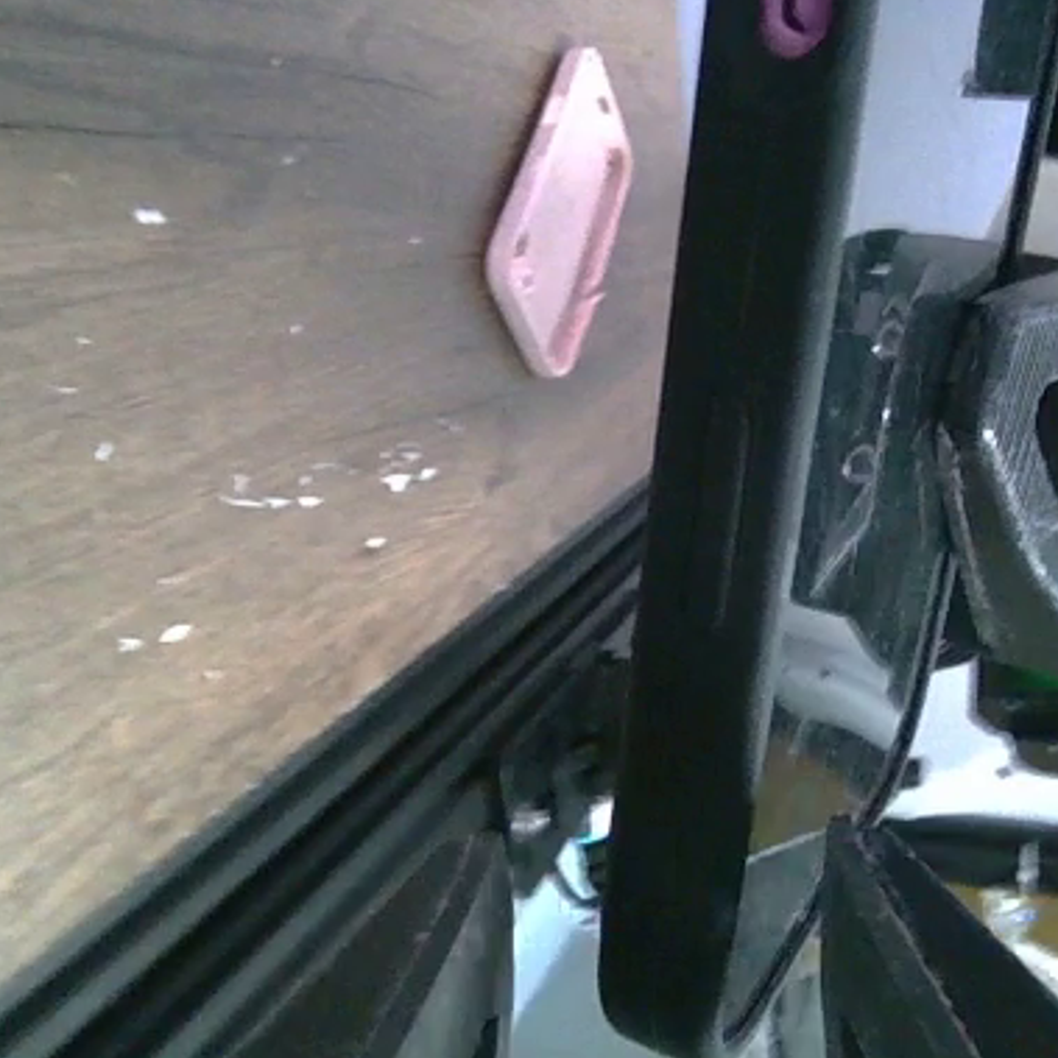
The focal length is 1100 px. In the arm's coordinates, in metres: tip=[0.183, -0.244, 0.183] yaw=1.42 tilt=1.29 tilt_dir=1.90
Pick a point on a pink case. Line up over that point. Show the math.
Pink case: pixel (559, 207)
Where the gripper would land: (665, 894)
Offset right in the image ≈ 0.359 m, after correcting for the viewing angle (in raw pixels, the point is left of the landing spot)
Offset up in the image ≈ 0.177 m
Image right, in the arm's axes = (cos(yaw), sin(yaw)) = (cos(1.42), sin(1.42)) = (0.150, 0.989)
Image up, in the arm's axes = (-sin(yaw), cos(yaw)) = (-0.989, 0.150)
Move = offset right × image right + offset up × image up = 0.359 × (0.150, 0.989) + 0.177 × (-0.989, 0.150) = (-0.121, 0.382) m
Goal = tip + move = (0.183, -0.244) + (-0.121, 0.382) = (0.062, 0.138) m
Distance to move = √((-0.121)² + 0.382²) = 0.401 m
Already lined up (within 0.02 m)? 0.401 ≥ 0.02, so no
